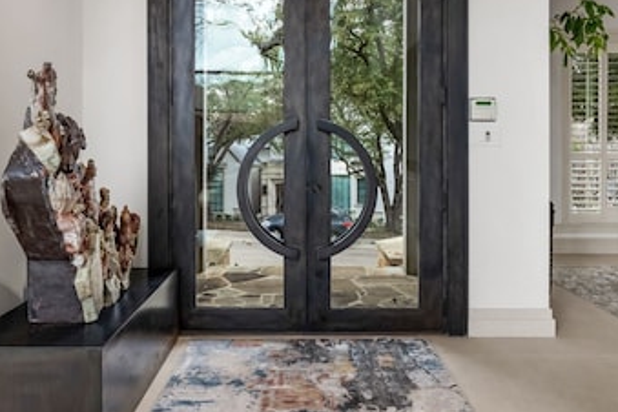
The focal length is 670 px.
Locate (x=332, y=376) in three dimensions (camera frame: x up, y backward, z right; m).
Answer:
(-0.82, -3.34, 0.11)

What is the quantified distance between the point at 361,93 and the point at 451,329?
150 cm

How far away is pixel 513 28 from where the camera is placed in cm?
390

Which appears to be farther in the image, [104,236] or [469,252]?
[469,252]

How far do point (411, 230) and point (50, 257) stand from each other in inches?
85.1

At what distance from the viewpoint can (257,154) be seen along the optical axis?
159 inches

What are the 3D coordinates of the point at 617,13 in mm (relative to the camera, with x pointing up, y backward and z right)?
(2094, -7137, 3349)

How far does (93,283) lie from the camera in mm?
2813

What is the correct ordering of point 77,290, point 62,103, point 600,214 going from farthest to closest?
point 600,214
point 62,103
point 77,290

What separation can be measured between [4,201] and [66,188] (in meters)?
0.23

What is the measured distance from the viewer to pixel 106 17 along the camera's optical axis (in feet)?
12.9

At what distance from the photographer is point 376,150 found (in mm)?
4047

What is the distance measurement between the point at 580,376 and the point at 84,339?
7.75ft

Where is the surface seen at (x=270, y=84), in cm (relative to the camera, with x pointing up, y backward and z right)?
(74, -400, -23)

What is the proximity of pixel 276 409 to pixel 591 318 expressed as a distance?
2.54 meters

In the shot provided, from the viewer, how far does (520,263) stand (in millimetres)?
4049

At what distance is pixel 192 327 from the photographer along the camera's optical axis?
4123 millimetres

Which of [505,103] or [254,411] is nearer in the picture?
[254,411]

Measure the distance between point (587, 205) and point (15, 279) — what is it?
19.9 feet

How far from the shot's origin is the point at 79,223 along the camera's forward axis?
2.68 meters

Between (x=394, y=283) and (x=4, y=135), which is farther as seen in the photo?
(x=394, y=283)

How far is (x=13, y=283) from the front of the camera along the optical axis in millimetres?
3095

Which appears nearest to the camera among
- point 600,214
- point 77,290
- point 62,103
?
point 77,290
